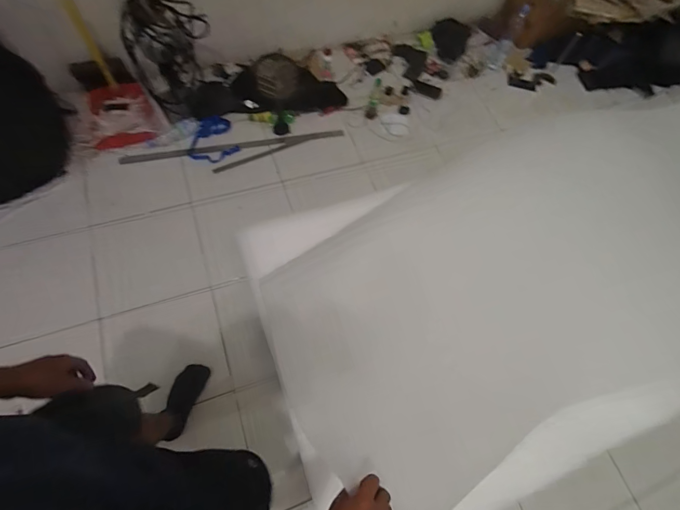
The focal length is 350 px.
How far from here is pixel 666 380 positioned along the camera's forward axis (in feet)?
3.872

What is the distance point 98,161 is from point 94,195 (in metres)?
0.153

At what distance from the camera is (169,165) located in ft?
5.070

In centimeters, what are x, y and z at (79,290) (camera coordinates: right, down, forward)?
(-96.3, 12.9, 130.1)

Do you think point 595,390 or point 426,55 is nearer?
point 595,390

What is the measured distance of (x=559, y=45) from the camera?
1944 millimetres

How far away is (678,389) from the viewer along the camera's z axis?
46.06 inches

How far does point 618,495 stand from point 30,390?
168.7 cm

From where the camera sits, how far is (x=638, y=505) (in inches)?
45.65

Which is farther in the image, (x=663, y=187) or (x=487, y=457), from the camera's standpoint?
(x=663, y=187)

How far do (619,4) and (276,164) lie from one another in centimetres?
194.9

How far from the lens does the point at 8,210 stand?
136.2 centimetres

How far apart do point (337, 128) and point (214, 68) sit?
2.380 ft

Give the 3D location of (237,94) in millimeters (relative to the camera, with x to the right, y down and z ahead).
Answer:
(-522, -815, 1788)

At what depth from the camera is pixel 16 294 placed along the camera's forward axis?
4.041ft

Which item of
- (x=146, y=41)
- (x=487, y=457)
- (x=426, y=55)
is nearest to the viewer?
(x=487, y=457)

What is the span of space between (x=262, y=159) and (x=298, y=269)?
32.77 inches

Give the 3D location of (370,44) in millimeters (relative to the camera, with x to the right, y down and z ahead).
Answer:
(179, -1245, 2077)

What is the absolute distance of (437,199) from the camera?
1.058 metres

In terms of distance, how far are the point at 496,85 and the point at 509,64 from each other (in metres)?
0.144

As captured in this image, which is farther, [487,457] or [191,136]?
[191,136]

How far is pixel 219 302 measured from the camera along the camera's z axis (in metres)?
1.356

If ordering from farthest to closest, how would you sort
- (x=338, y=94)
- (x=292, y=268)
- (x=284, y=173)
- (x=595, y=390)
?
(x=338, y=94) > (x=284, y=173) > (x=595, y=390) > (x=292, y=268)
